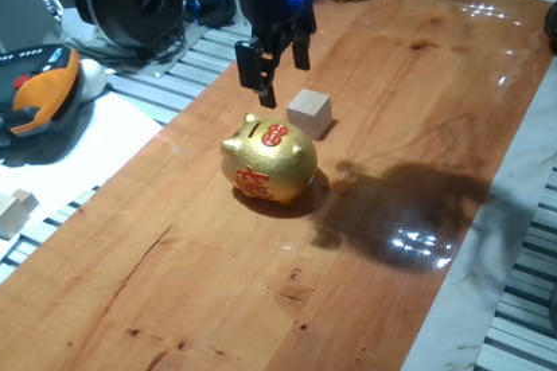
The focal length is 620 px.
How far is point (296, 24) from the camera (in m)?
0.776
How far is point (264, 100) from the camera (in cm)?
79.1
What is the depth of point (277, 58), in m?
0.765
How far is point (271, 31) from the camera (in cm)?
74.4
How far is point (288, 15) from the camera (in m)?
0.726
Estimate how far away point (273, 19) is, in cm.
72.2
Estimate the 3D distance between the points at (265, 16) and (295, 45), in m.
0.120
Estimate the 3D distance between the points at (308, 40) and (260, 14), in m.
0.121
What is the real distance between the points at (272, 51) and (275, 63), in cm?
1.5
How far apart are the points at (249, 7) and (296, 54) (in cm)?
13.8
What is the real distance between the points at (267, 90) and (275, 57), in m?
0.046
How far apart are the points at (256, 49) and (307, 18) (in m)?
0.123
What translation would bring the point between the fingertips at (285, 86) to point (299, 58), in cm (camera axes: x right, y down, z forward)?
1.7, -4.2, 1.3
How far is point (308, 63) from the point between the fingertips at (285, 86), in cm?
4.8
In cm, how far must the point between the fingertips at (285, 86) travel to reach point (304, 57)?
4.9
